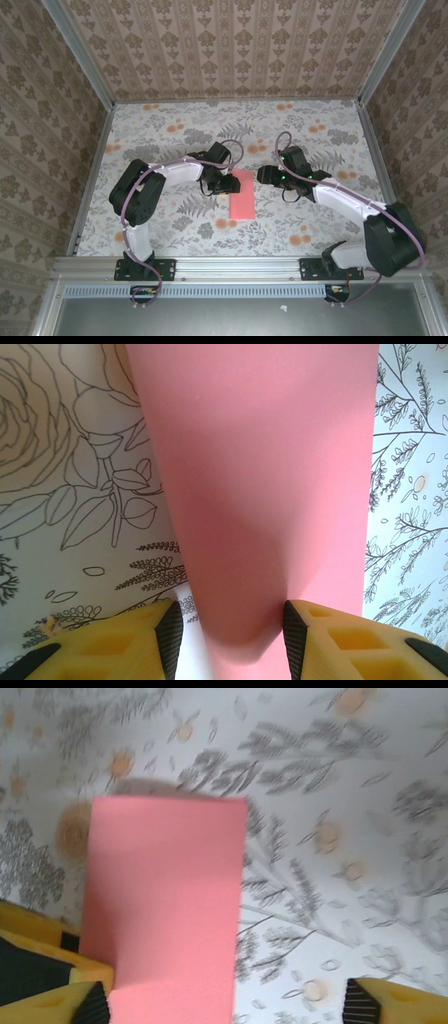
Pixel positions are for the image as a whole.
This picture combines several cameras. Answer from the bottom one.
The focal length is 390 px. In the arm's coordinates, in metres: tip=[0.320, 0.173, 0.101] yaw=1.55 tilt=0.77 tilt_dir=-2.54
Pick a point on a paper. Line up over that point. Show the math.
Paper: pixel (165, 910)
Where the gripper would land: (322, 958)
Gap right in the picture ≈ -0.079 m
Gap up in the picture ≈ 0.022 m
Picture right, in the arm's axes = (cos(yaw), sin(yaw)) = (cos(1.55), sin(1.55)) = (0.021, 1.000)
Picture up, in the arm's axes = (-sin(yaw), cos(yaw)) = (-1.000, 0.021)
Move = gap right × picture right + gap up × picture up = -0.079 × (0.021, 1.000) + 0.022 × (-1.000, 0.021) = (-0.024, -0.079) m
Target = tip + move = (0.320, 0.173) + (-0.024, -0.079) = (0.296, 0.094) m
Length of the move = √((-0.024)² + (-0.079)²) = 0.083 m
Lined up before moving (within 0.02 m)? 0.083 ≥ 0.02, so no
